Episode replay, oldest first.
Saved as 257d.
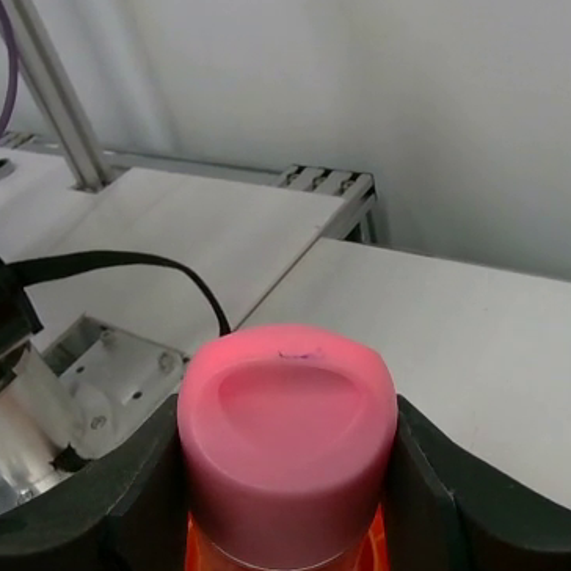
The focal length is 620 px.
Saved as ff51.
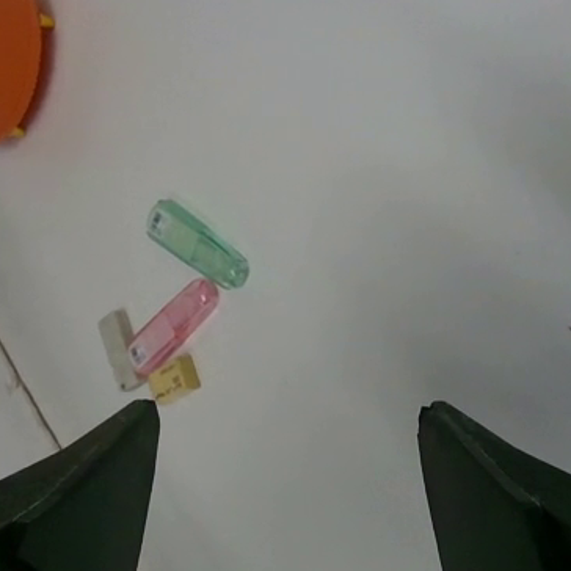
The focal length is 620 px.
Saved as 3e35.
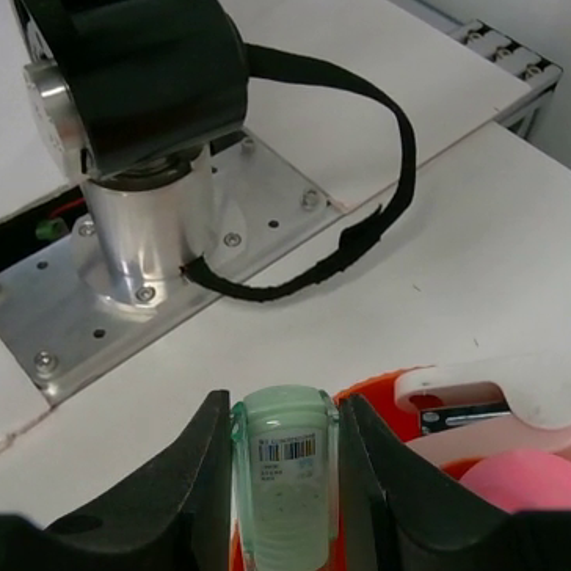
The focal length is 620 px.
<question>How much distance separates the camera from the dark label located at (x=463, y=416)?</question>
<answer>~19.7 centimeters.</answer>
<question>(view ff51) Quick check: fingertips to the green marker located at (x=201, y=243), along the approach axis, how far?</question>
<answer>~20.0 centimeters.</answer>
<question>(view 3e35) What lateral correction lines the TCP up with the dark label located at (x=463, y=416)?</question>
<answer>Right: 5.6 centimeters.</answer>
